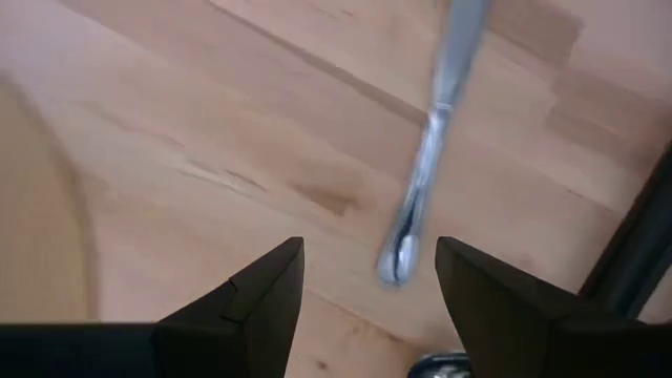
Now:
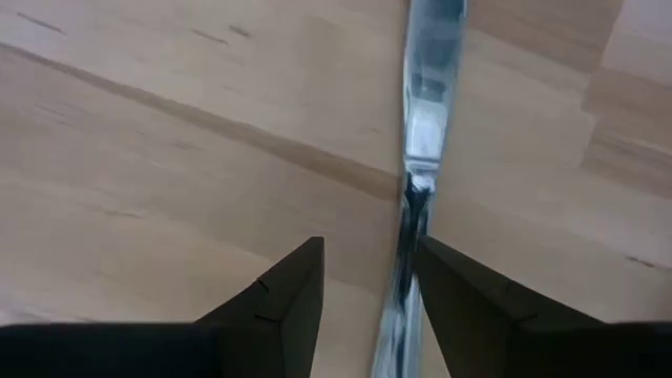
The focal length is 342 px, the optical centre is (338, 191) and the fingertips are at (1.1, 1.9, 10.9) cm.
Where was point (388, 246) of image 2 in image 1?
[410, 152]
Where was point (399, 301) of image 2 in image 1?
[414, 199]
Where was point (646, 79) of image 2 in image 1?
[595, 77]
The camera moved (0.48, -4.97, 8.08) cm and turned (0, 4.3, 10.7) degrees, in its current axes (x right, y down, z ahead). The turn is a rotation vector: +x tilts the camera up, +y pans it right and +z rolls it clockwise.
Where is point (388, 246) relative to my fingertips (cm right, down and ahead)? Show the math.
In image 1: (410, 152)
Lens distortion: small
With the camera's turn undone = (410, 152) rotated by (0, -4.3, -10.7) degrees = (375, 142)
Disparity in y = 142 - 246 = -104 px
Pixels from centre = 142 - 191 = -49 px
Depth = (focal length × move down - pixels from centre × move ahead) / disparity = (342 × (-4.97) - (-49) × 8.08) / (-104) = (-1699.74 - (-395.92)) / (-104) = -1303.82 / (-104) = 12.5 cm
Right of the camera = (x - centre x) × depth / focal length = (388 - 338) × 12.5 / 342 = 1.8 cm
Down from the camera = (y - centre y) × depth / focal length = (246 - 191) × 12.5 / 342 = 2.0 cm
From the fingertips = (right, down, depth) - fingertips = (1.8, 2.0, 12.5) - (1.1, 1.9, 10.9) = (0.7, 0.1, 1.6) cm
Between the fingers? maybe
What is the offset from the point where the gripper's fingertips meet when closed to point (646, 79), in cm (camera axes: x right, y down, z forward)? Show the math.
In image 1: (595, 77)
Lens distortion: small
With the camera's turn undone = (595, 77) rotated by (0, -4.3, -10.7) degrees = (533, 41)
Disparity in x = 533 - 646 = -113 px
Pixels from centre = 533 - 338 = 195 px
Depth = (focal length × move right - pixels from centre × move ahead) / disparity = (342 × 0.48 - 195 × 8.08) / (-113) = (164.16 - 1575.6) / (-113) = -1411.44 / (-113) = 12.5 cm
Right of the camera ≈ 11.4 cm
Down from the camera ≈ -4.2 cm
From the fingertips = (right, down, depth) - fingertips = (11.4, -4.2, 12.5) - (1.1, 1.9, 10.9) = (10.3, -6.1, 1.6) cm
Between the fingers? no
